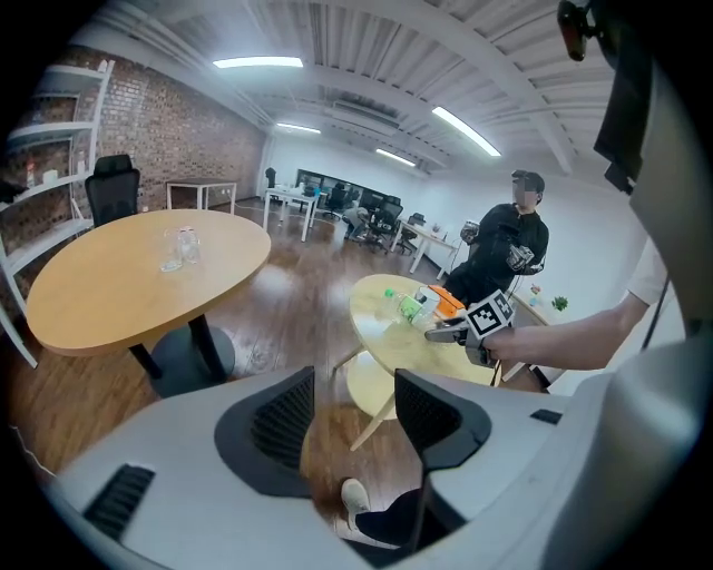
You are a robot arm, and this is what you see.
Prompt: what is distance of the spot at pixel x=265, y=149 to the camera
In centimeters, please. Round it. Spell it out.
Response: Four hundred thirty-eight centimetres

Prompt: Is the spot at pixel x=334, y=241 or is the spot at pixel x=476, y=314 the farther one from the camera?
Response: The spot at pixel x=334, y=241

Prompt: Is it more than 300 centimetres from the camera to the spot at pixel x=237, y=174? Yes or no?
Response: Yes

Prompt: What's the camera's distance to the spot at pixel x=369, y=285 in centimeters? Round it. Spell it out.
Response: Sixty-four centimetres

Prompt: Find the depth of the spot at pixel x=281, y=361. In centimeters, please. Round it. Spell it out.
Response: Ninety-six centimetres

Prompt: Is the separation between the spot at pixel x=263, y=195 and the camera under 1100 centimetres? Yes or no?
Response: Yes

Prompt: How far would I have to move to get from the spot at pixel x=281, y=361 to the spot at pixel x=334, y=241 in a straight line in centimeters? Round it. Spell it out.
Response: Two hundred seventy-three centimetres

Prompt: How far are the spot at pixel x=265, y=149 and the spot at pixel x=476, y=314 from each other in centimeters? Round it. Spell it out.
Response: Six hundred ninety-one centimetres

